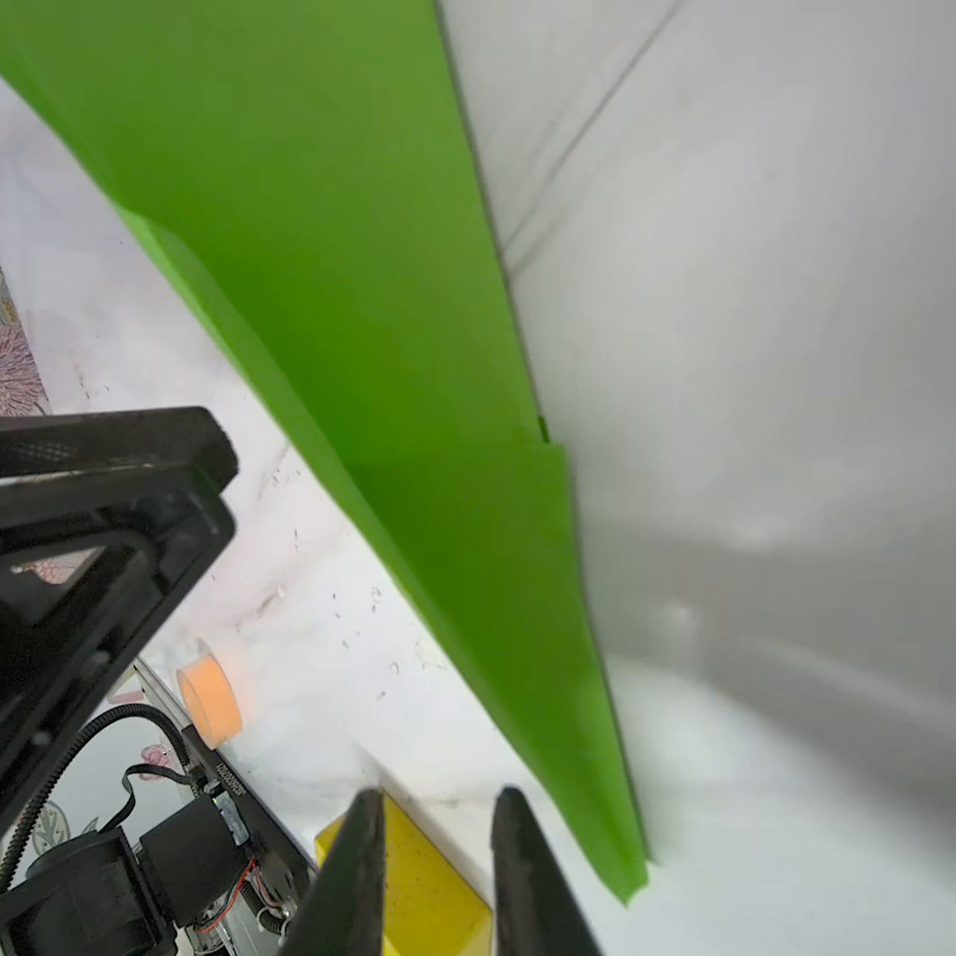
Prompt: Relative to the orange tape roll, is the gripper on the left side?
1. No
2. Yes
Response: 1. No

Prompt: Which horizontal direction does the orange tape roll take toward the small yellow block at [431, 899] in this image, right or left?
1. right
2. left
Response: 1. right

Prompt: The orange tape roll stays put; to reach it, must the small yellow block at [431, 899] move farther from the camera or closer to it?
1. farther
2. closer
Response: 1. farther

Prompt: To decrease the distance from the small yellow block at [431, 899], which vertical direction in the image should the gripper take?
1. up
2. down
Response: 2. down

